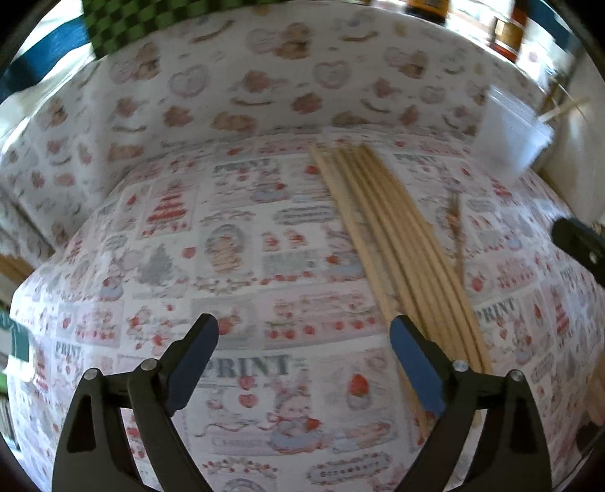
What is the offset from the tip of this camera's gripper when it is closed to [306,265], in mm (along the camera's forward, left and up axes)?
(15, -4, 27)

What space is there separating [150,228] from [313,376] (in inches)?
6.51

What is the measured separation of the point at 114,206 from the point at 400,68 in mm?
336

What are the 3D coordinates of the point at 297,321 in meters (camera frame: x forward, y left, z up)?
(0.127, 0.002, -0.039)

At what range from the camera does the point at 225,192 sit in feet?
0.589

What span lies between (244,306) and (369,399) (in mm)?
89

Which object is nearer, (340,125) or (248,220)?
(248,220)

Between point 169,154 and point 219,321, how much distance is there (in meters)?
0.202

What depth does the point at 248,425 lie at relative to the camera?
0.096 m

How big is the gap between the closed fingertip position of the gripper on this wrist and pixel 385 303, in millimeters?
51

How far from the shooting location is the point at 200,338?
8.8cm

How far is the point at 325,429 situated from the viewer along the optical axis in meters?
0.095

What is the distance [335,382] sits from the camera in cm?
10.9

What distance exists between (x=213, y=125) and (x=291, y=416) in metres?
0.253

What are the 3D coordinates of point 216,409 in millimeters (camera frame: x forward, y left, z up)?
(100, 46, -85)

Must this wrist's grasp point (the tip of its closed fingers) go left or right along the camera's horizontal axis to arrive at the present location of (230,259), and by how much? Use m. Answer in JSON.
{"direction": "left", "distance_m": 0.046}

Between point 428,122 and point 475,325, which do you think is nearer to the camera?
point 475,325

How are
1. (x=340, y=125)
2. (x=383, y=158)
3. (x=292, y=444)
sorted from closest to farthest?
(x=292, y=444) < (x=383, y=158) < (x=340, y=125)

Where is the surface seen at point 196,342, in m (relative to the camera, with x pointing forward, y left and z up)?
(0.084, 0.043, -0.037)

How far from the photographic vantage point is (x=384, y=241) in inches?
6.05

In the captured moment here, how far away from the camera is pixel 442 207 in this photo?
17.1 centimetres

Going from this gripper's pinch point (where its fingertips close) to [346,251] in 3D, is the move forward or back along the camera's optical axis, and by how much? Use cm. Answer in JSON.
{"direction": "forward", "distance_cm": 2.0}

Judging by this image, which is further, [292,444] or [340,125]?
[340,125]

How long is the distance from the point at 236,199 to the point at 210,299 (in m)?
0.083

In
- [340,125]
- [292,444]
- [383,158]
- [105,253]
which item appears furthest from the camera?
[340,125]

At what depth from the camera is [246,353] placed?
0.117 meters

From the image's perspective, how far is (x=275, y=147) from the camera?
0.210 meters
